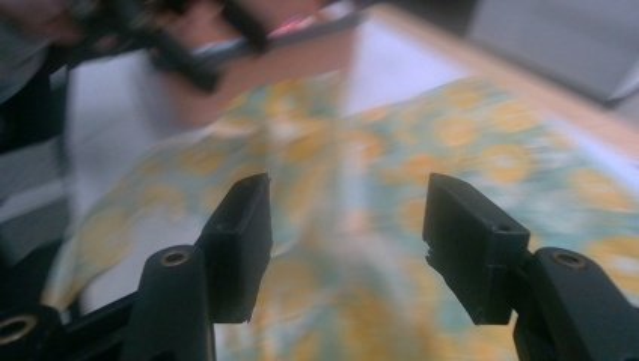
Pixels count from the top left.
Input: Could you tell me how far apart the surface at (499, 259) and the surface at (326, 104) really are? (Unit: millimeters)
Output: Approximately 343 mm.
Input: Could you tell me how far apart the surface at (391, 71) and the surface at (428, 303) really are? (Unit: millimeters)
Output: Approximately 328 mm.
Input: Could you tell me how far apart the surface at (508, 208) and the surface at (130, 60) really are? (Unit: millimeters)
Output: Approximately 515 mm.
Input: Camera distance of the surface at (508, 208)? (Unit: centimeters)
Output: Somewhere near 27.8 cm.
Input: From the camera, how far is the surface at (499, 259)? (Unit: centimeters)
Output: About 7.2 cm.
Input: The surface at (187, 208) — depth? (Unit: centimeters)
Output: About 29.9 cm.
